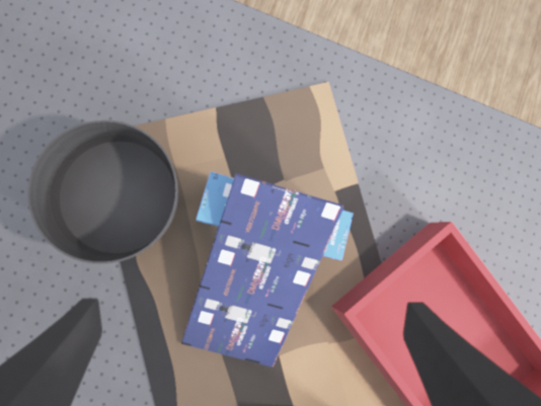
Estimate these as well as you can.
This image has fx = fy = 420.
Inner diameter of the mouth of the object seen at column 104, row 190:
0.10 m
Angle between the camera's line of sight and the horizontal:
79°
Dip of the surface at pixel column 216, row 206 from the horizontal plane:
0°
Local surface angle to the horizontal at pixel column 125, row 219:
0°
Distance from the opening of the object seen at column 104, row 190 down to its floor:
0.05 m
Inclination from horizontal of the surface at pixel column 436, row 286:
0°
